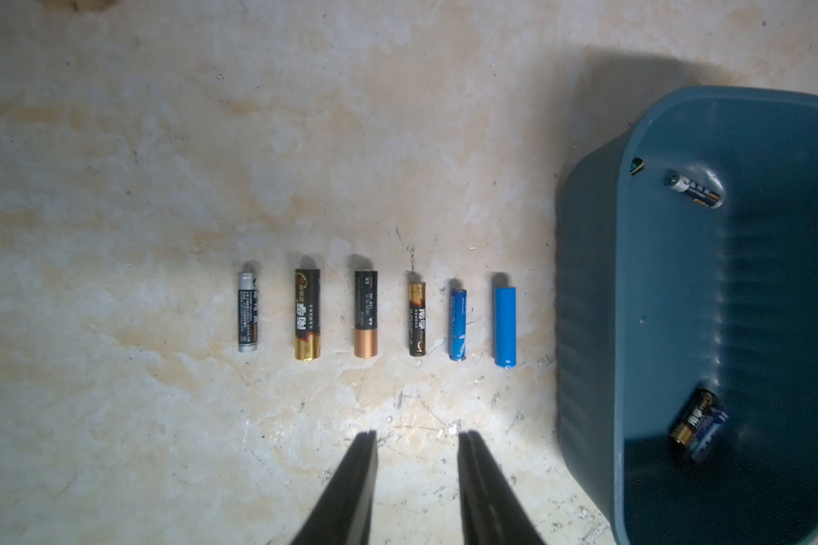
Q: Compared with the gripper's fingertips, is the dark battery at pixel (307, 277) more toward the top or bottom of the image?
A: top
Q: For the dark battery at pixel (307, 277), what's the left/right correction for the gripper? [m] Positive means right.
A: -0.07
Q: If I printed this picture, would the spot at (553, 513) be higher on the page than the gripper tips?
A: no
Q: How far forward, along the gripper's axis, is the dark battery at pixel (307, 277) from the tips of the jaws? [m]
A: 0.09
